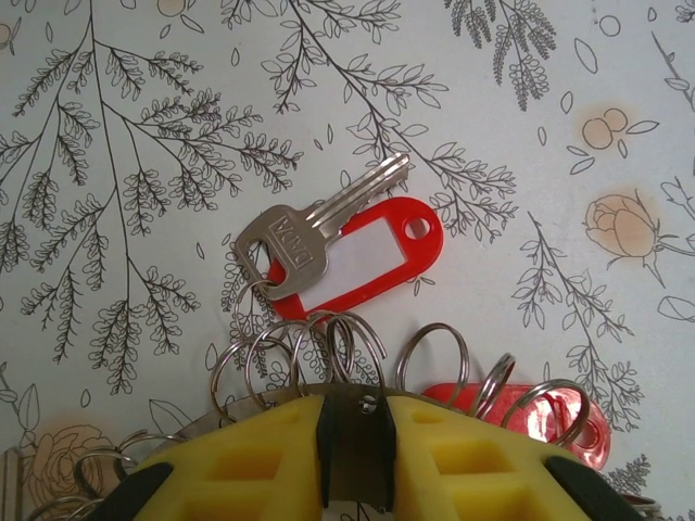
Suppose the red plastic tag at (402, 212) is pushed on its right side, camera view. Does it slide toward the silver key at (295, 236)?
yes

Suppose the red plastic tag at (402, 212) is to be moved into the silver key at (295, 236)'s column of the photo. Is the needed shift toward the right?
no

